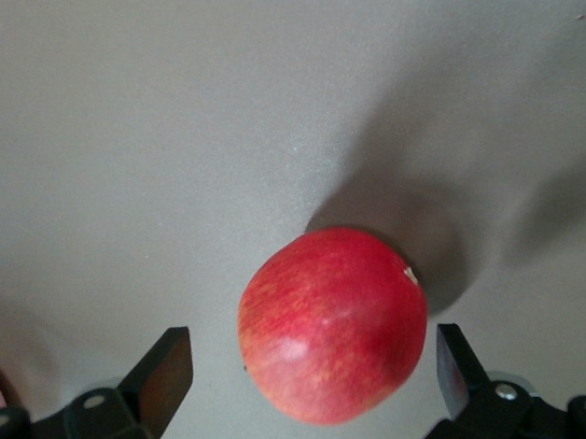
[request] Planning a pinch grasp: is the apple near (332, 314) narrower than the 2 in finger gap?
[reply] No.
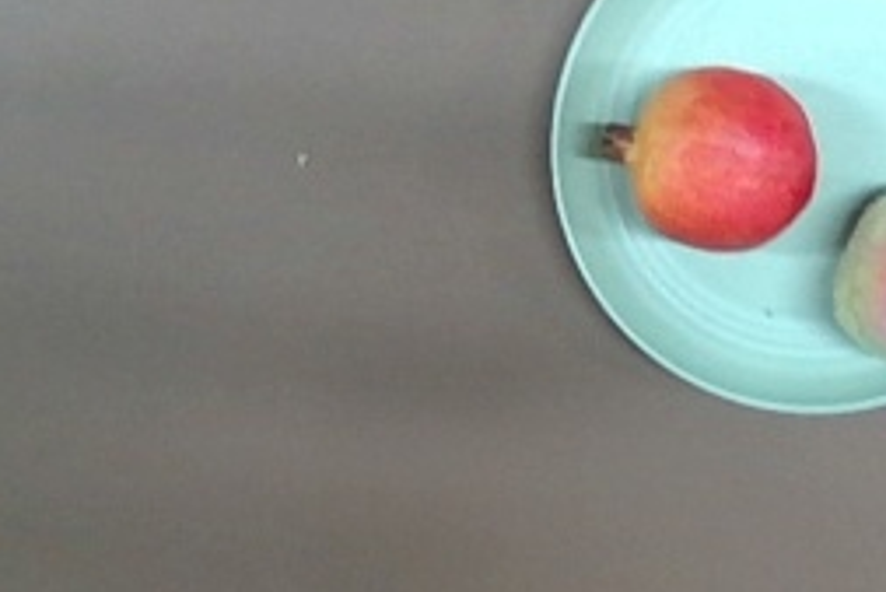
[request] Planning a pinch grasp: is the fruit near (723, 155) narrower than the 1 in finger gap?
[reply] No.
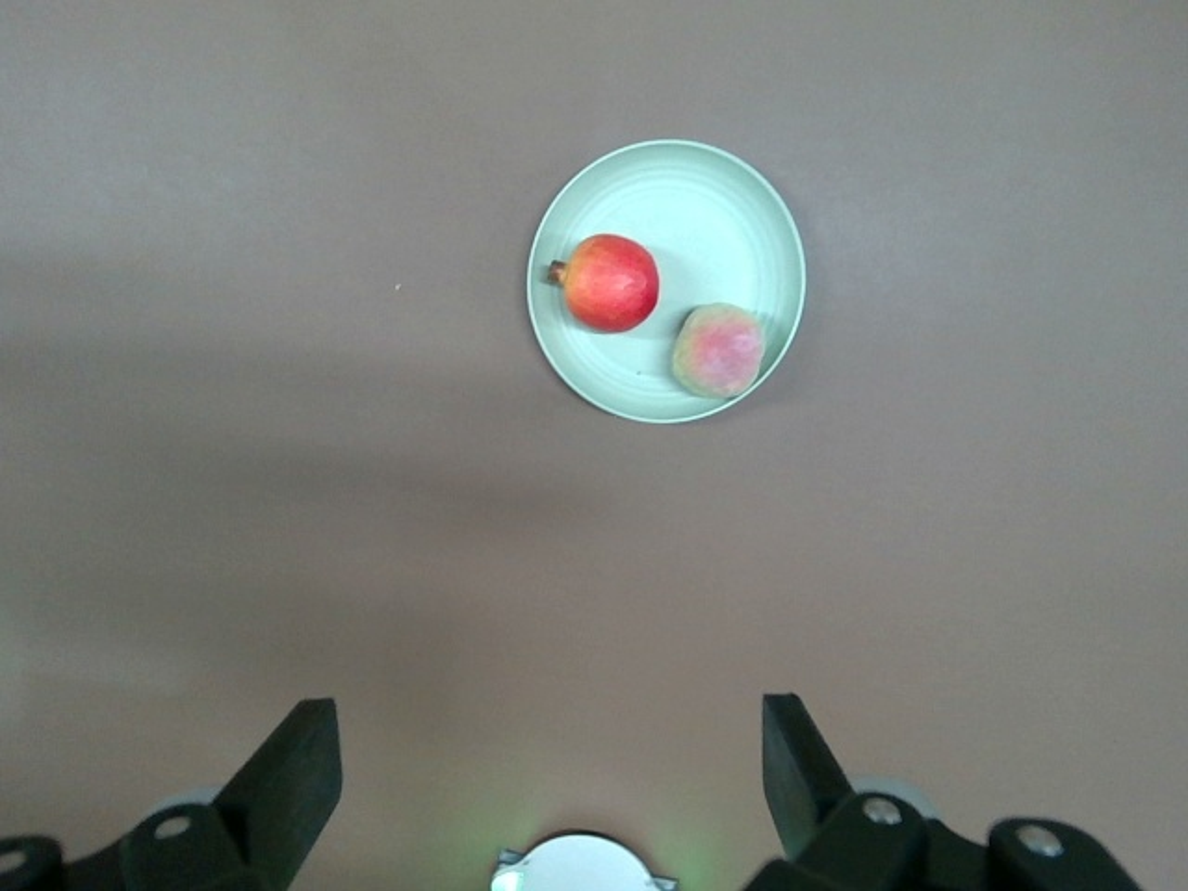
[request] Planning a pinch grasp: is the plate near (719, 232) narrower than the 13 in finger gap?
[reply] Yes.
